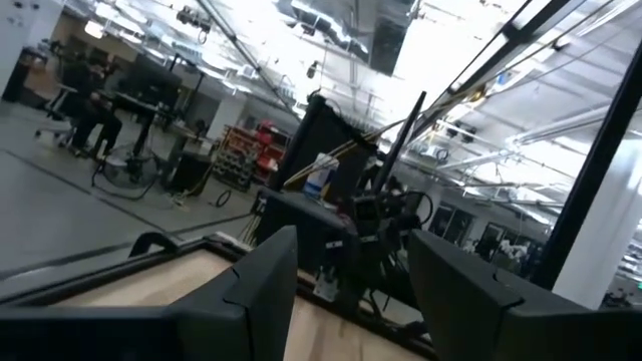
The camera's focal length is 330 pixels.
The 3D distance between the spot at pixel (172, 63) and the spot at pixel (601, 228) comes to 16.7 feet.
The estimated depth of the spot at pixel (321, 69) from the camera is 13.4 feet.
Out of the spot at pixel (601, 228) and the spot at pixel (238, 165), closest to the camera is the spot at pixel (601, 228).
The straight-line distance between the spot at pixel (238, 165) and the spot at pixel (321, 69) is 5.3 feet.
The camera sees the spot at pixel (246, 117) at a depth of 15.5 feet.
